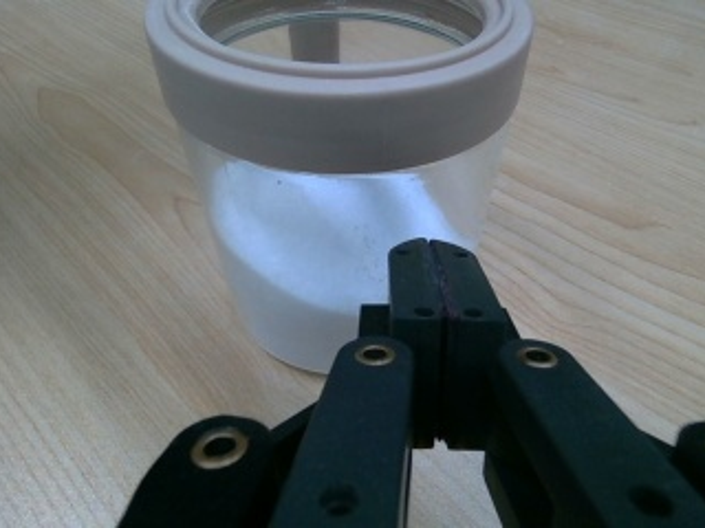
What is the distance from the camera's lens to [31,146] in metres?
0.222

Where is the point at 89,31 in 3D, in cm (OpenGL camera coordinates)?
(-16.1, 14.3, -30.5)

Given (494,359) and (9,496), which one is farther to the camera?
(9,496)

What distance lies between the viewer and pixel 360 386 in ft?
0.220

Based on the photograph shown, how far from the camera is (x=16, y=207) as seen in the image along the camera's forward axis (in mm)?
194

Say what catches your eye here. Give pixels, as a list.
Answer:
- jar wall (340,265)

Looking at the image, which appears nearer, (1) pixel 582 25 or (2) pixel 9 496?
(2) pixel 9 496

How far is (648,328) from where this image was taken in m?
0.152

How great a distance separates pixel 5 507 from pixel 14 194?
0.419 ft

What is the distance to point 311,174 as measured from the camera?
86mm

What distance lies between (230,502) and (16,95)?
0.908ft

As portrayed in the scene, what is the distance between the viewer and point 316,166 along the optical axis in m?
0.084

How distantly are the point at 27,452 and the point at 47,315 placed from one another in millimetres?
46

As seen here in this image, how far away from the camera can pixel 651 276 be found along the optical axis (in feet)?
0.548

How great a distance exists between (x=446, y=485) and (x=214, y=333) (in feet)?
0.270

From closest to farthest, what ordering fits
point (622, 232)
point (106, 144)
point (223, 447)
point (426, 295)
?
point (223, 447) < point (426, 295) < point (622, 232) < point (106, 144)

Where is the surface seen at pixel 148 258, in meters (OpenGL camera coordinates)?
(-0.072, 0.002, -0.175)

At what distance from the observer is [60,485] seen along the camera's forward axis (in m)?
0.123
